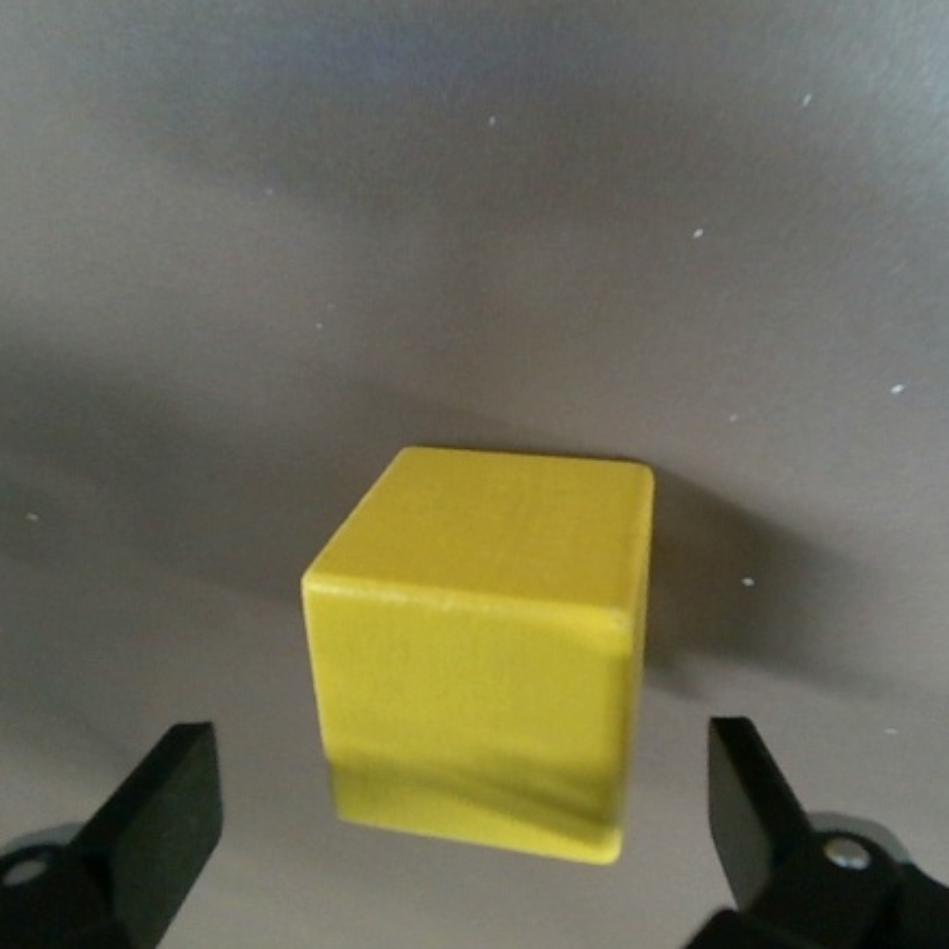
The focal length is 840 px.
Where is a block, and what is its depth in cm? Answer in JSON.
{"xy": [474, 604], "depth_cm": 12.3}
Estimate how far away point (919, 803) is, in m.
0.18
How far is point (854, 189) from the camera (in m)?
0.14
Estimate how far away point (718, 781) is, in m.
0.14
